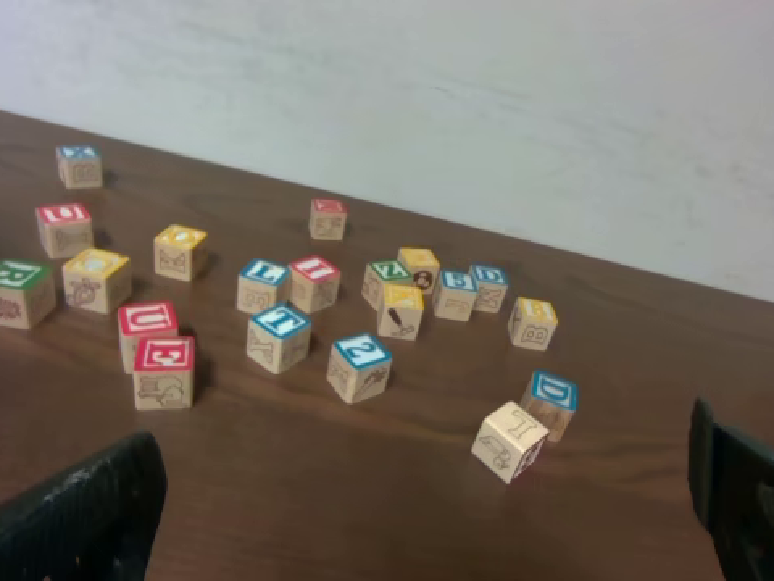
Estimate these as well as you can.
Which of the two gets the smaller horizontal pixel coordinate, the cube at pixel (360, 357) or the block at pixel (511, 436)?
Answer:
the cube
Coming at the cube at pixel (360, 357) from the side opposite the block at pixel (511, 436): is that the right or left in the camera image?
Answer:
left
